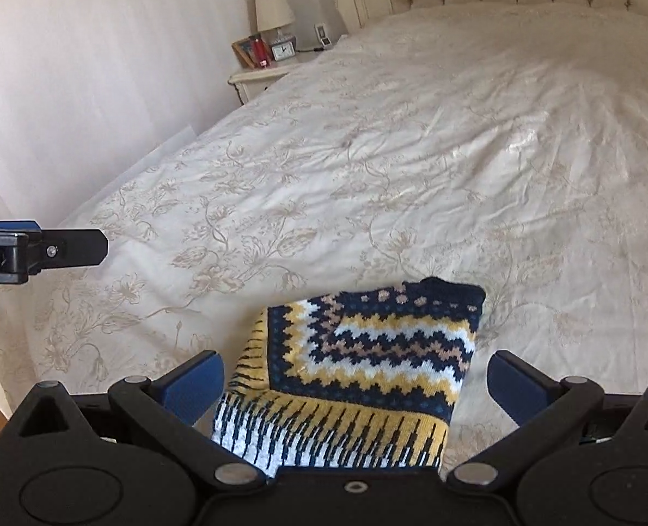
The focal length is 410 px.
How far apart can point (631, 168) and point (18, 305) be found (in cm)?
108.6

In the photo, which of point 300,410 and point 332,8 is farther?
point 332,8

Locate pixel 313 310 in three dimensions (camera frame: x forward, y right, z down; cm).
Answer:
(42.7, -1.1, 5.0)

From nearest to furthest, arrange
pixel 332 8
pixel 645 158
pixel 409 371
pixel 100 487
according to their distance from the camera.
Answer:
pixel 100 487, pixel 409 371, pixel 645 158, pixel 332 8

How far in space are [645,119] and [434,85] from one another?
0.521 metres

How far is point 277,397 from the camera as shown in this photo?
34.3cm

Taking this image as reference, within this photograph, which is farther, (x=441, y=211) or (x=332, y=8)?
(x=332, y=8)

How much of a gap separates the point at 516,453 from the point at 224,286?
516 millimetres

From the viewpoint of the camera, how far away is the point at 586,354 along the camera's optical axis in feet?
1.003

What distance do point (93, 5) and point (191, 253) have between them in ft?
4.777

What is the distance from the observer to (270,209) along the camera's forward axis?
661 millimetres

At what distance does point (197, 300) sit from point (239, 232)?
0.147 m

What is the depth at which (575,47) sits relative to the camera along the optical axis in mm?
938

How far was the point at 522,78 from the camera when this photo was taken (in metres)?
0.855

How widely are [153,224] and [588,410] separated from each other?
29.53 inches

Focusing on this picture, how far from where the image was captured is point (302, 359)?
377 mm

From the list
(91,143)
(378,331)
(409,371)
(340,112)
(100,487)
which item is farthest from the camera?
(91,143)

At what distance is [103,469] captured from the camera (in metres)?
0.053

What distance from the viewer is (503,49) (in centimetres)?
104.0

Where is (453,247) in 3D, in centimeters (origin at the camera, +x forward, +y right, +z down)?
(48.1, 15.9, -2.0)

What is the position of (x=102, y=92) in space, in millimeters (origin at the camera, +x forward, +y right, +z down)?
(1414, -948, -707)

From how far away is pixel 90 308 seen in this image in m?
0.552

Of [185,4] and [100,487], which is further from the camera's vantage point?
[185,4]
